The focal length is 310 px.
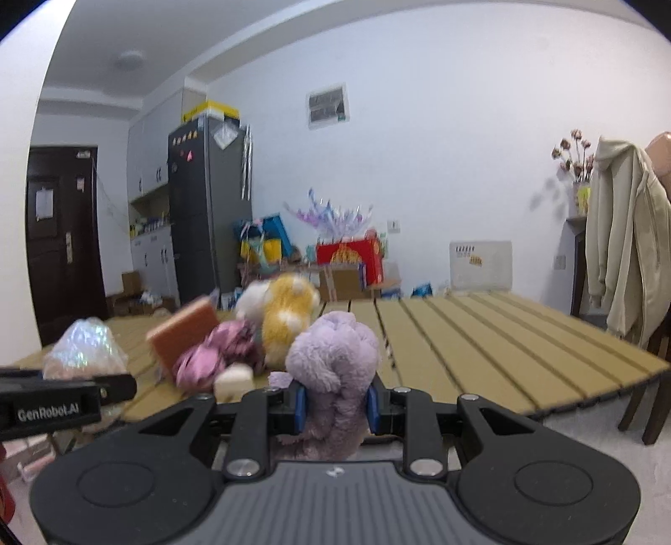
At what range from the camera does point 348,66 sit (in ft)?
6.62

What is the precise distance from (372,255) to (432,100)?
1.29 m

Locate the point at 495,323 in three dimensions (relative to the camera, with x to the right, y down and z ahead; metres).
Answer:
(0.273, 0.035, 0.489)

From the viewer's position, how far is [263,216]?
262.2cm

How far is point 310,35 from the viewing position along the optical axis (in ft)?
6.72

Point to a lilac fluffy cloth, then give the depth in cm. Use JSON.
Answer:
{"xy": [333, 356], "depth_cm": 11.9}

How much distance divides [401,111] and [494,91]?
0.73m

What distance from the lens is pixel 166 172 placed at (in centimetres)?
265.2

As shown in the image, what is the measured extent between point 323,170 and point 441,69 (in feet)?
4.13

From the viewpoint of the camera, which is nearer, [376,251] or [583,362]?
[583,362]

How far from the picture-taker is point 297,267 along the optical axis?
1867 millimetres

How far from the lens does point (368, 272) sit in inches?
72.64

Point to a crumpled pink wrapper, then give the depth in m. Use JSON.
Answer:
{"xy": [214, 354], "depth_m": 0.326}

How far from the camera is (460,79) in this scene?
1717mm

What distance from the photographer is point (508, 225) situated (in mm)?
1847

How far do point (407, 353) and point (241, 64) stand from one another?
333.1 centimetres

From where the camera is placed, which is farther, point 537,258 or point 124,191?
point 124,191

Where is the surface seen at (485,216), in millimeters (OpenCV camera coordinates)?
(1018, -591, 1904)

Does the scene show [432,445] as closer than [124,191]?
Yes
